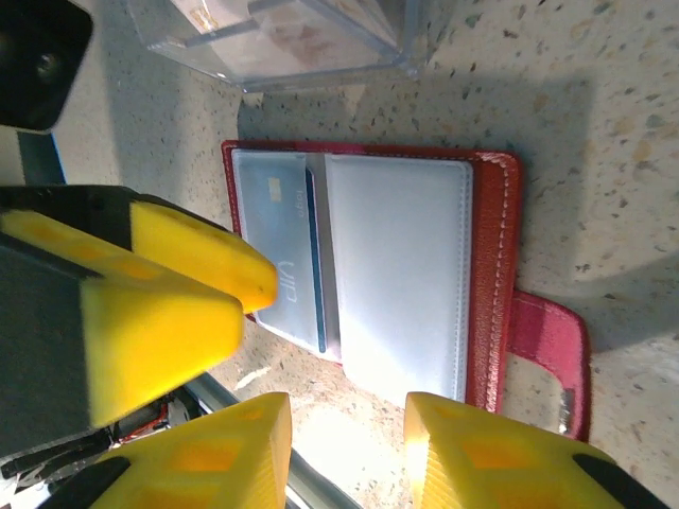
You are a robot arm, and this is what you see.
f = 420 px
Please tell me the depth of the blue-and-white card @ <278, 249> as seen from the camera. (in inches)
About 7.8 in
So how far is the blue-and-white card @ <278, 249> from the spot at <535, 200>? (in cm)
About 11.9 cm
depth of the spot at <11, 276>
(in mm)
About 86 mm
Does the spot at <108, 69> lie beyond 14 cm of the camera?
Yes
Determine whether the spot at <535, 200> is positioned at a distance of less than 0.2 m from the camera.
Yes
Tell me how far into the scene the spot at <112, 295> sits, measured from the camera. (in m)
About 0.089 m
